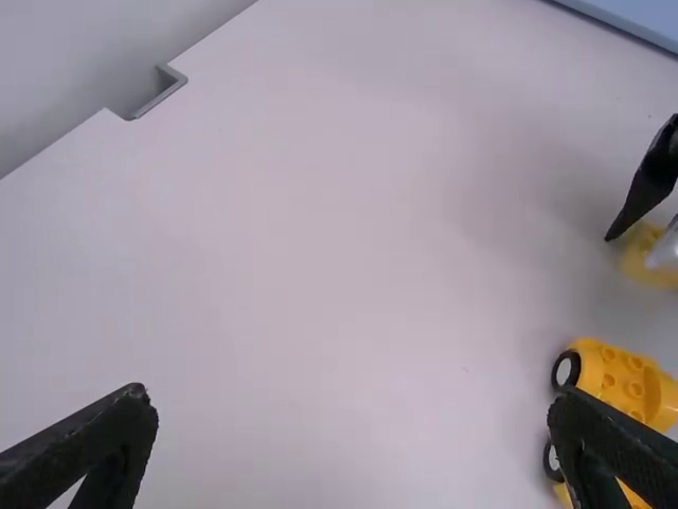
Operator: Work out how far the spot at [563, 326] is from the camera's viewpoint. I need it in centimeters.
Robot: 27.4 cm
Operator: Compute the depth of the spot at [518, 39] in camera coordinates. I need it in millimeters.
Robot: 409 mm
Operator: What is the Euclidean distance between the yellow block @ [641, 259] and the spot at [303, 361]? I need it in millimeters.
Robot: 255 mm
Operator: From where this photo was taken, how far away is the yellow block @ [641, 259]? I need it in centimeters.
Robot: 30.1 cm
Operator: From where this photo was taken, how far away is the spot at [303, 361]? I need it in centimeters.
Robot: 25.3 cm
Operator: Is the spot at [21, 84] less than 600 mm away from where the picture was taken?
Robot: yes
